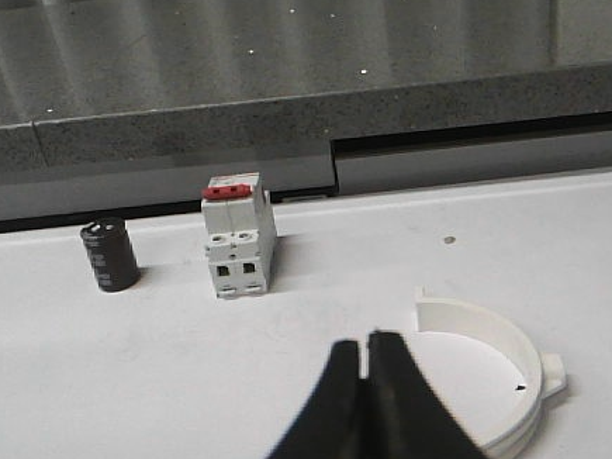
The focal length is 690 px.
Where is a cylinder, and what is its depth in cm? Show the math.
Pixel: (104, 237)
Endpoints: (99, 220), (122, 288)
Size in pixels = sqrt((122 - 99)^2 + (288 - 220)^2) = 72 px
Physical size ≈ 5.1 cm
Distance = focal length * physical size / size in pixels = 690 * 5.1 / 72 = 48.9 cm
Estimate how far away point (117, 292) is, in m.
0.501
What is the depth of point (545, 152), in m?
0.586
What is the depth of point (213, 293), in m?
0.485
